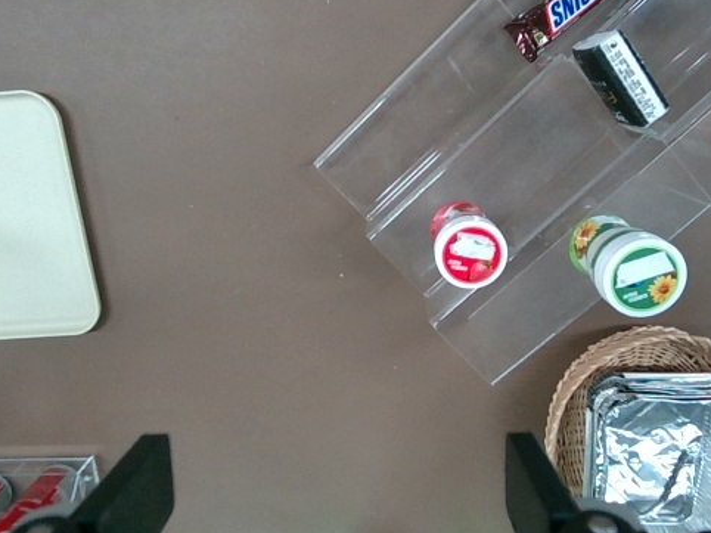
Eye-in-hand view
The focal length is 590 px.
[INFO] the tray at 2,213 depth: 61.3 centimeters
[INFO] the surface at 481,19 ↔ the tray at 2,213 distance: 51.2 centimeters
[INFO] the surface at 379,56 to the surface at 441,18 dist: 6.6 centimeters
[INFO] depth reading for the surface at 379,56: 53.9 centimeters
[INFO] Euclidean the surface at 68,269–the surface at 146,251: 8.4 centimeters
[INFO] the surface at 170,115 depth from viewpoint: 56.9 centimeters
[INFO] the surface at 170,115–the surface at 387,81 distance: 21.2 centimeters
